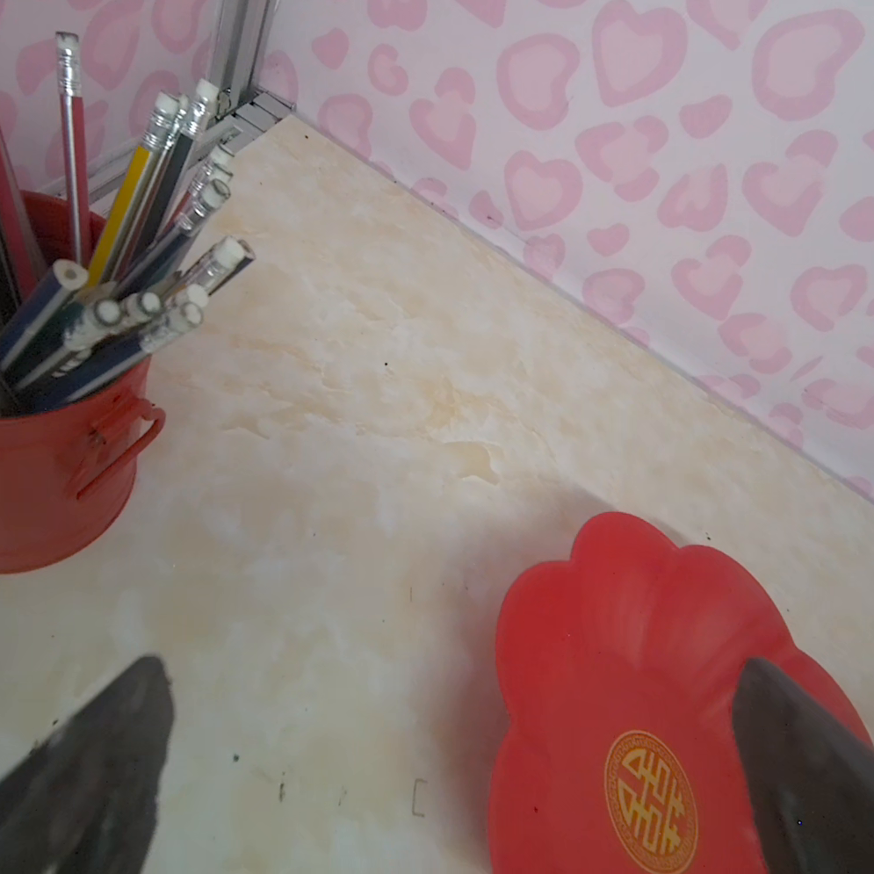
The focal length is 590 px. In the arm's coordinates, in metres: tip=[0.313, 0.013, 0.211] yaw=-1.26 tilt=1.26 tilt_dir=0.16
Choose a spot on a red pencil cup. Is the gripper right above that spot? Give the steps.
Red pencil cup: at (8, 485)
Where the gripper would land: (205, 849)
Offset right in the picture ≈ -0.100 m
Offset up in the picture ≈ 0.080 m
Picture right, in the arm's axes = (cos(yaw), sin(yaw)) = (cos(-1.26), sin(-1.26)) = (0.306, -0.952)
Picture up, in the arm's axes = (-sin(yaw), cos(yaw)) = (0.952, 0.306)
Move = offset right × picture right + offset up × picture up = -0.100 × (0.306, -0.952) + 0.080 × (0.952, 0.306) = (0.046, 0.120) m
New position = tip + move = (0.313, 0.013) + (0.046, 0.120) = (0.359, 0.133) m
Distance to move = √(0.046² + 0.120²) = 0.129 m
Lined up (within 0.02 m)? 0.129 ≥ 0.02, so no
